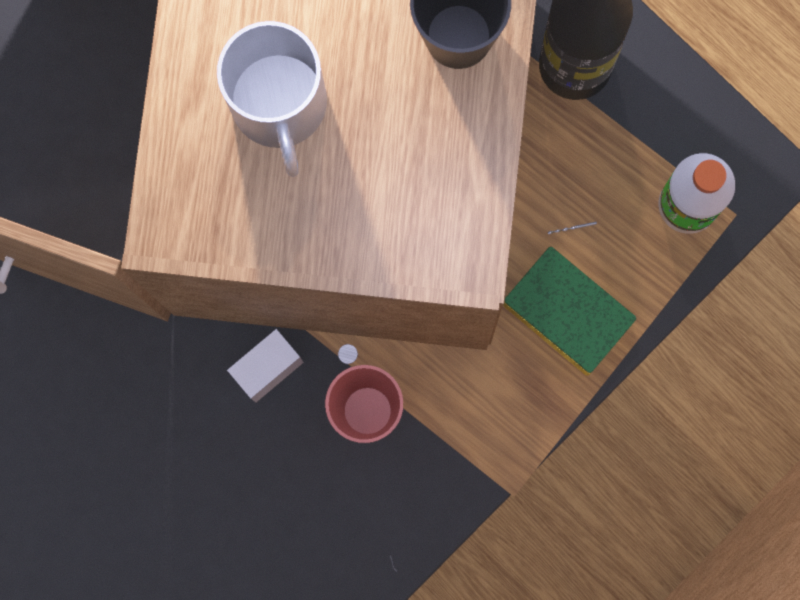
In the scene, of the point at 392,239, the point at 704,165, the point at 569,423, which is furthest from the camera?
the point at 569,423

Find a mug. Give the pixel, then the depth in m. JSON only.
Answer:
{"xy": [273, 86], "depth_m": 1.510}

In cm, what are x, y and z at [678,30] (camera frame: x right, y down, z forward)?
(40.1, -38.8, 256.1)

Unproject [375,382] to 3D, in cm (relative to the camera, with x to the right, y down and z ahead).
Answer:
(-2.4, 8.1, 175.0)

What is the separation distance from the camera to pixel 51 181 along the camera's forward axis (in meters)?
1.82

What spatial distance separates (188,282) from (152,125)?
0.454 ft

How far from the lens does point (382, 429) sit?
175.9 centimetres

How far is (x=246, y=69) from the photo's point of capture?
1.51 metres

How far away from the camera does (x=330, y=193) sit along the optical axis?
1.50m

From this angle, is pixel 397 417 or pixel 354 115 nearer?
pixel 354 115

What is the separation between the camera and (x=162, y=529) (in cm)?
177.2

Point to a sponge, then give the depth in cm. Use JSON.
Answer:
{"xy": [569, 311], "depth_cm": 175.9}

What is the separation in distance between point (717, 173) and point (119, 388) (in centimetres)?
62.9

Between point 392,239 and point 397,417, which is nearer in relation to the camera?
point 392,239

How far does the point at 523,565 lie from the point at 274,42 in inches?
46.38

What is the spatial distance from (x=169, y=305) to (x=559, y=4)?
470mm

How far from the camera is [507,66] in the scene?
1.51 meters

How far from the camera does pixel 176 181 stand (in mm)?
1504

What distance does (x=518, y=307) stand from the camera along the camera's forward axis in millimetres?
1760
